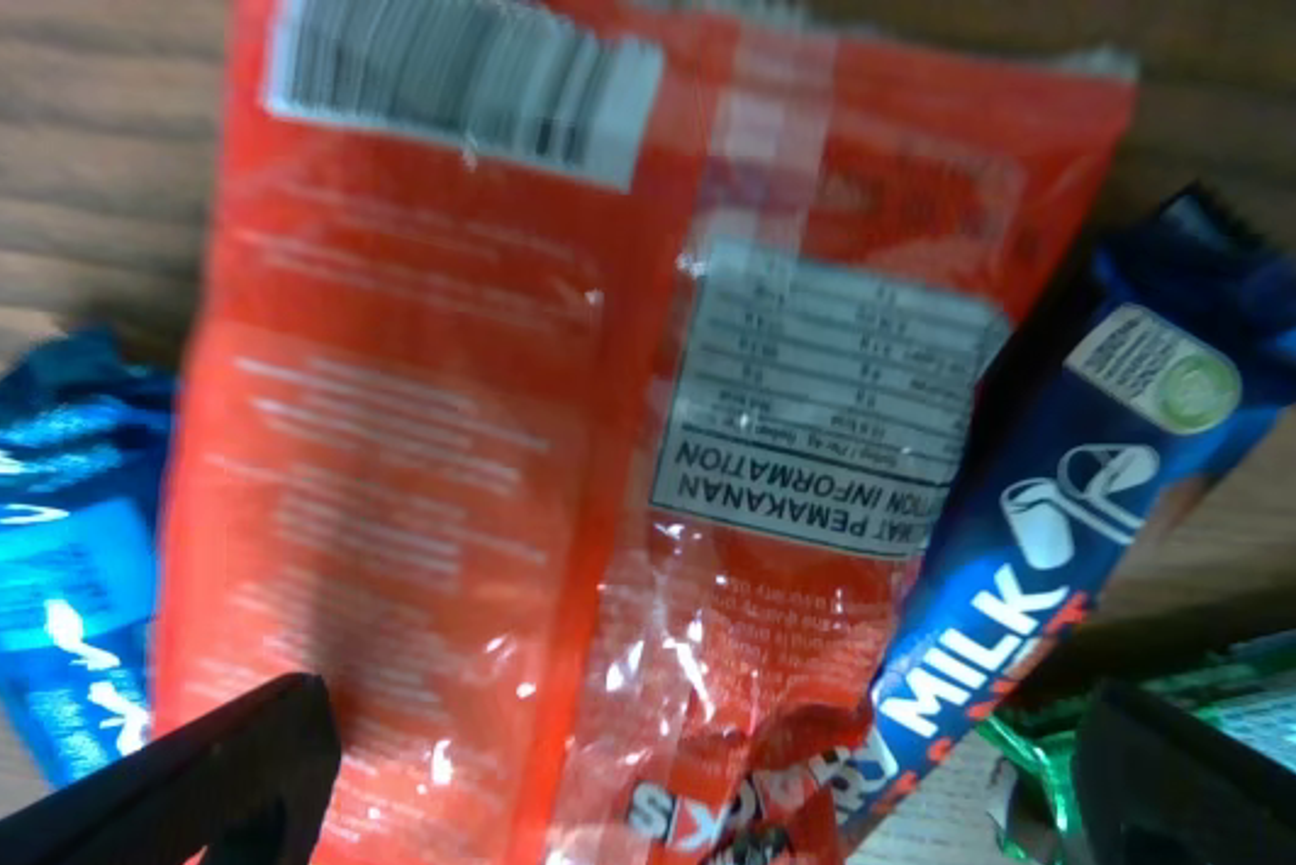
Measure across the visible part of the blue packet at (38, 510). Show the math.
Physical size ~ 5.7 cm
Opposite edges: (21, 734), (51, 341)
Apparent size = sqrt((51 - 21)**2 + (734 - 341)**2) = 394 px
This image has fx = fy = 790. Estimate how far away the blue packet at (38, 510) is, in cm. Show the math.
Depth = focal length * physical size / apparent size = 790 * 5.7 / 394 = 11.4 cm
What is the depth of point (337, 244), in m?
0.09
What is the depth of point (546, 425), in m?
0.09
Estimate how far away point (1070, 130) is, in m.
0.10
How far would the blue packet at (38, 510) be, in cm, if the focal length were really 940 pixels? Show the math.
Depth = focal length * physical size / apparent size = 940 * 5.7 / 394 = 13.6 cm
